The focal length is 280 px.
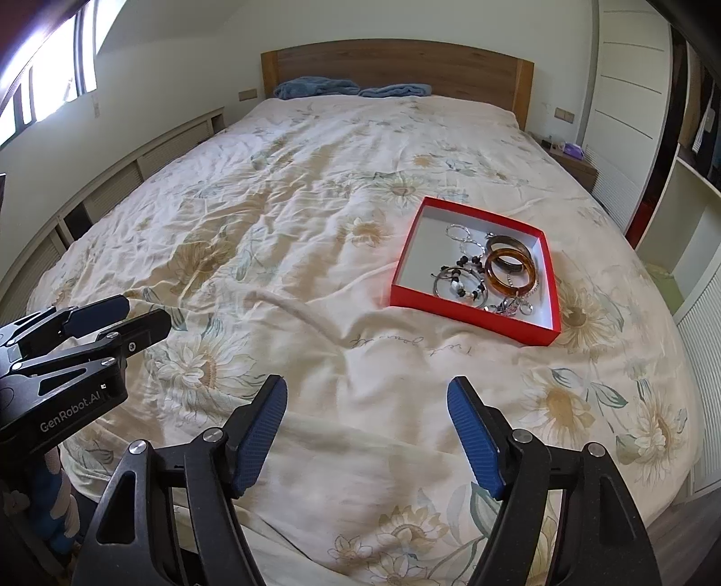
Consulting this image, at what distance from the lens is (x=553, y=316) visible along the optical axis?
0.924ft

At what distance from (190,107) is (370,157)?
1788mm

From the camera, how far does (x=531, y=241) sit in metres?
0.388

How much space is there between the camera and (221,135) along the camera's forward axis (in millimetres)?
1077

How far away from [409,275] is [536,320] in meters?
0.176

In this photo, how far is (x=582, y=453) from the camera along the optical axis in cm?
6.3

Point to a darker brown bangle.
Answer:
(507,246)

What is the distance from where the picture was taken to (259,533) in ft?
0.550

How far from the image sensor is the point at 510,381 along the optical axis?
9.23 inches

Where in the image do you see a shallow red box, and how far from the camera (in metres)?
(469,316), 0.285 metres

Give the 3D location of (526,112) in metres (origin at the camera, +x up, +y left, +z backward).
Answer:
(1.302, -1.061, -1.287)

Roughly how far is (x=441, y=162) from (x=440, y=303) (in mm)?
499

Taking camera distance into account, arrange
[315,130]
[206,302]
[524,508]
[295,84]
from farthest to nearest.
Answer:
[295,84] → [315,130] → [206,302] → [524,508]

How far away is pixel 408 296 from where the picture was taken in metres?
0.298

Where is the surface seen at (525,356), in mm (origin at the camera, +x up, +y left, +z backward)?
(-54, -175, -268)

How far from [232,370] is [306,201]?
0.360 meters

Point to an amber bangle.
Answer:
[512, 273]

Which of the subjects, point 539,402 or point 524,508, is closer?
point 524,508

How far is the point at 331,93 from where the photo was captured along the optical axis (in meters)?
1.234

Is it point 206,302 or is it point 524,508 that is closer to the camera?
point 524,508

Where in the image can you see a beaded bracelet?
(464, 282)
